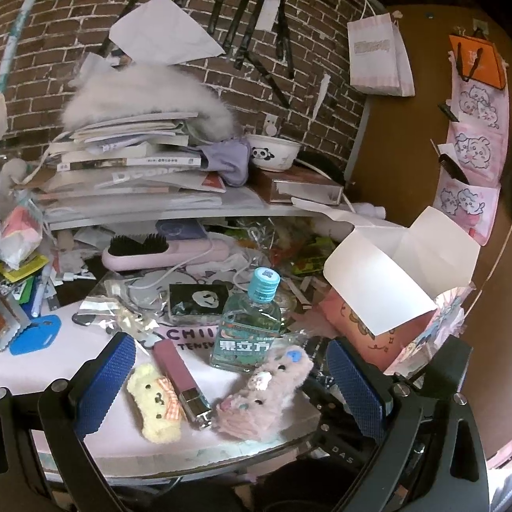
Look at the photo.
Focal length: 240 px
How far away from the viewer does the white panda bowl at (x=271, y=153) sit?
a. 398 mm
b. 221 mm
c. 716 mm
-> a.
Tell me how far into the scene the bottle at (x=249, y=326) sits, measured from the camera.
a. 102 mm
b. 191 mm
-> b.
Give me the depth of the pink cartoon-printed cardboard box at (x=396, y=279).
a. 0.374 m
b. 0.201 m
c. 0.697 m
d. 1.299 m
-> b.
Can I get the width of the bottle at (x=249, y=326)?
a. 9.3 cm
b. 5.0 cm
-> b.
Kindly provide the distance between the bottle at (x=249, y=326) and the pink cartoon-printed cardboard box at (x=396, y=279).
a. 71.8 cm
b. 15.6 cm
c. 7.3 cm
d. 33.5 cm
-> b.
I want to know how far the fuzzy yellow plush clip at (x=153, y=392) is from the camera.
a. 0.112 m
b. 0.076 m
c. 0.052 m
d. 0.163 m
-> d.
